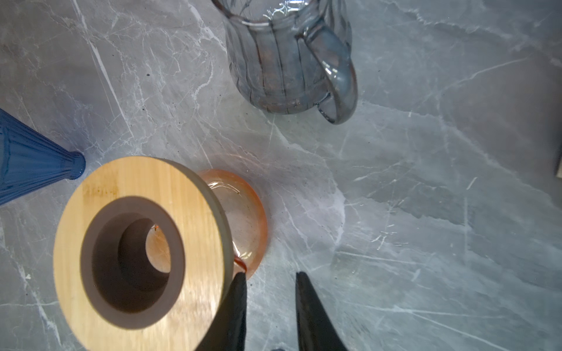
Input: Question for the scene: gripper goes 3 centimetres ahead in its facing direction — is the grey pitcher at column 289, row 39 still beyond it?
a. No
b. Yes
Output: b
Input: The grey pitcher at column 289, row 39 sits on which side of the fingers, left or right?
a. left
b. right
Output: b
